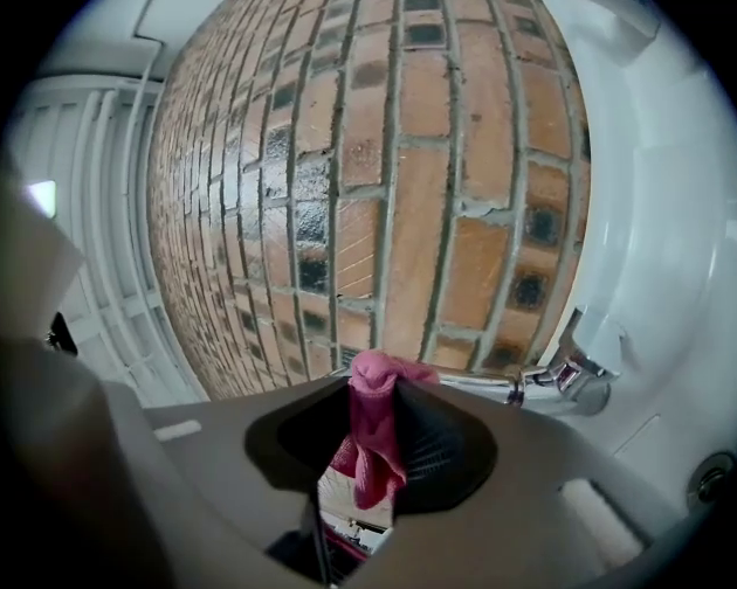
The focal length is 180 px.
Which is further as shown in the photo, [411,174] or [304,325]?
[304,325]

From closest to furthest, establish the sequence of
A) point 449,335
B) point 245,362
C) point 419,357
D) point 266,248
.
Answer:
point 449,335 < point 419,357 < point 266,248 < point 245,362

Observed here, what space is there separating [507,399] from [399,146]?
240 mm

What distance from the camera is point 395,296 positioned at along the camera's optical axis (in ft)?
0.628

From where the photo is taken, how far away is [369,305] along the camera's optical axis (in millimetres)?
208

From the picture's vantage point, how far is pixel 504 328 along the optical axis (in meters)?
0.159

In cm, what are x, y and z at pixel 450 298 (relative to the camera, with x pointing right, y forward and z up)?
(8.4, 17.1, -0.4)

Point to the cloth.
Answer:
(373,430)

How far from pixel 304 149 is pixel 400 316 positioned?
0.228 meters

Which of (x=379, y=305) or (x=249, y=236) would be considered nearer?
(x=379, y=305)

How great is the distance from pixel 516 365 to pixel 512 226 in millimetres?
158

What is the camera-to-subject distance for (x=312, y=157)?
16.8 centimetres

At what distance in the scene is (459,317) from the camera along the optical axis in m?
0.174

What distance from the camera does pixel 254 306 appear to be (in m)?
0.297

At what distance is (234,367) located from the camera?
0.460 meters

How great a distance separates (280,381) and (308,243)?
1.078 feet

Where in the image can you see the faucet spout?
[548, 374]

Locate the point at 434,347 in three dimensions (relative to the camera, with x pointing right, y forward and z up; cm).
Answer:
(7.7, 19.6, -6.3)

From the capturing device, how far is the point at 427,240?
0.160 meters
